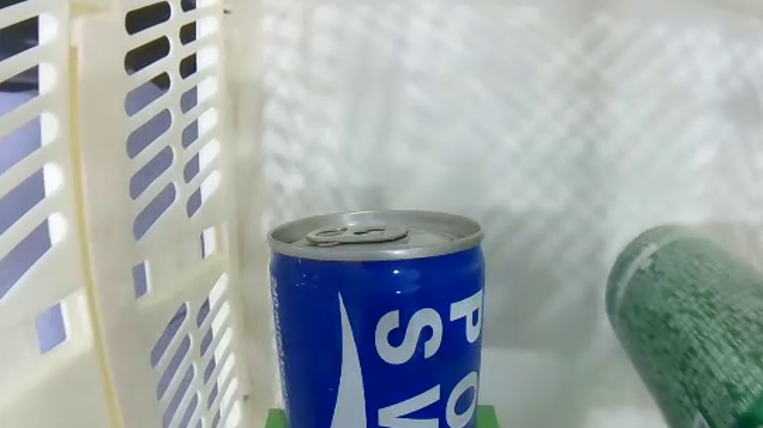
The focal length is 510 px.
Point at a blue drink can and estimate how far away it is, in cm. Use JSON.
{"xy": [378, 290], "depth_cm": 9.9}
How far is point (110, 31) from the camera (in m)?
0.107
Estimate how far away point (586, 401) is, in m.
0.191
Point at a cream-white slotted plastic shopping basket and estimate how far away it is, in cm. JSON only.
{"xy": [99, 169], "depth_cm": 11.2}
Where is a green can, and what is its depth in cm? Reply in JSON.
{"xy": [704, 325], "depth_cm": 10.0}
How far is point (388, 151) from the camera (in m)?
0.177
